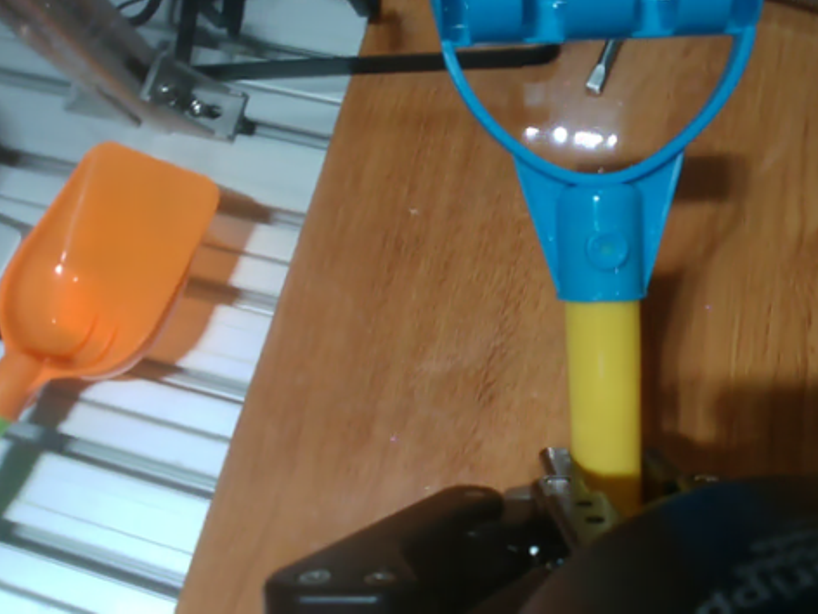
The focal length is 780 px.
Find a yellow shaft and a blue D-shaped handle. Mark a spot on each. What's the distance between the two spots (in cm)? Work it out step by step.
Yellow shaft: at (602, 325), depth ≈ 15.9 cm
Blue D-shaped handle: at (598, 212), depth ≈ 15.5 cm
Difference in the image plane ≈ 2.2 cm
Depth difference = 15.9 − 15.5 = 0.4 cm
Total distance = √(difference in the image plane² + depth difference²) = √(2.2² + 0.4²) = 2.2 cm
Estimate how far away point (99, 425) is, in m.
0.378
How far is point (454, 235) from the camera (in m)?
0.382
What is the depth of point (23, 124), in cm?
42.7
